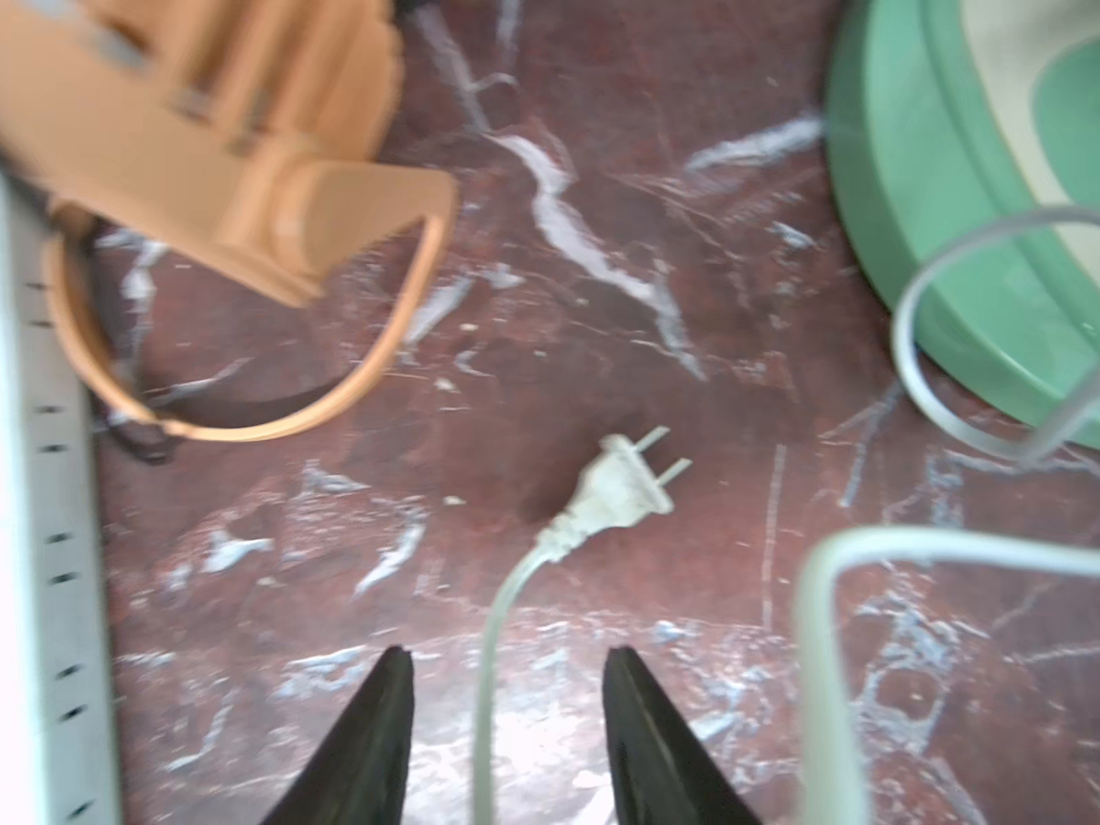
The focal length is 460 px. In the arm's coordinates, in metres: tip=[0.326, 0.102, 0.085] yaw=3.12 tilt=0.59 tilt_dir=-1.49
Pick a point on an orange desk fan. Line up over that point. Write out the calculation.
Orange desk fan: at (216, 141)
Spot straight below the gripper: (522, 585)
Gap right in the picture ≈ -0.047 m
Gap up in the picture ≈ 0.088 m
Picture right, in the arm's axes = (cos(yaw), sin(yaw)) = (cos(3.12), sin(3.12)) = (-1.000, 0.022)
Picture up, in the arm's axes = (-sin(yaw), cos(yaw)) = (-0.022, -1.000)
Move = gap right × picture right + gap up × picture up = -0.047 × (-1.000, 0.022) + 0.088 × (-0.022, -1.000) = (0.045, -0.089) m
Target = tip + move = (0.326, 0.102) + (0.045, -0.089) = (0.371, 0.013) m
Length of the move = √(0.045² + (-0.089)²) = 0.100 m
Lined up before moving (within 0.02 m)? 0.100 ≥ 0.02, so no
